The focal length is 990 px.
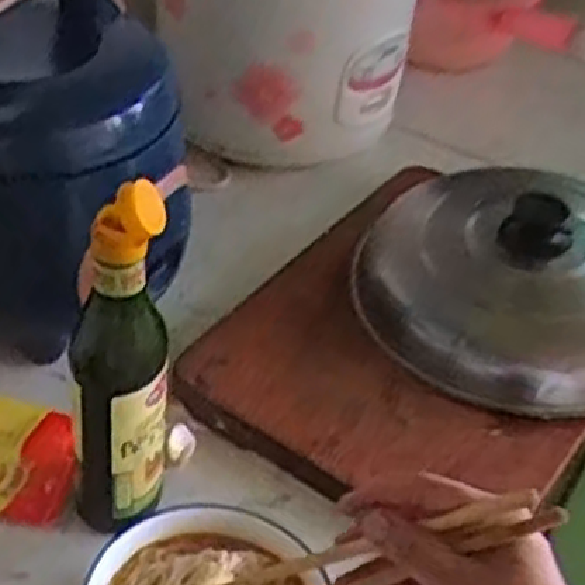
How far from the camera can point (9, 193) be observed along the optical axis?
696mm

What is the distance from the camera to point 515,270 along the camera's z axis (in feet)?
2.698

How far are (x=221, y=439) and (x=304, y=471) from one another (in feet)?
0.226

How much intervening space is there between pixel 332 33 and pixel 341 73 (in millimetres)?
50

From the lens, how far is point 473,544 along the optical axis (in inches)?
18.09

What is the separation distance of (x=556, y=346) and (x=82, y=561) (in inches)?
15.31

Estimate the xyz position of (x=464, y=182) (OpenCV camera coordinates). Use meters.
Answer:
(0.151, -0.097, 0.907)

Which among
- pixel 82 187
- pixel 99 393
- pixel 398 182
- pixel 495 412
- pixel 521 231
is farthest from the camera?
pixel 398 182

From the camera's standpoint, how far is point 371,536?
1.555 ft

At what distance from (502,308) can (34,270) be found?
36.2 cm

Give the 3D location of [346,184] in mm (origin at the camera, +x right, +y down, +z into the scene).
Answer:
(57, -114, 1080)

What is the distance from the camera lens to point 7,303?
74.3cm

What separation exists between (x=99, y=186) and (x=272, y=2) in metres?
0.301

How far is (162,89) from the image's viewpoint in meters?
0.739

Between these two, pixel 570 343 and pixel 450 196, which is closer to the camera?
pixel 570 343

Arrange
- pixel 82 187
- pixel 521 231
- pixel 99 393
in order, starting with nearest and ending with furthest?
pixel 99 393 → pixel 82 187 → pixel 521 231

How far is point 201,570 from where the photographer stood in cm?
58.1

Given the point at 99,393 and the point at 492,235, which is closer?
the point at 99,393

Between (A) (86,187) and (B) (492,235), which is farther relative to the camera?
(B) (492,235)

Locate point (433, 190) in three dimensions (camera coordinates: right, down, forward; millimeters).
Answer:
(123, -89, 900)

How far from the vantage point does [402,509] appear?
0.469m

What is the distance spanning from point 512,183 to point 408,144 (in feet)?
0.731

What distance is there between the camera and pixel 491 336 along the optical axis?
2.567 feet
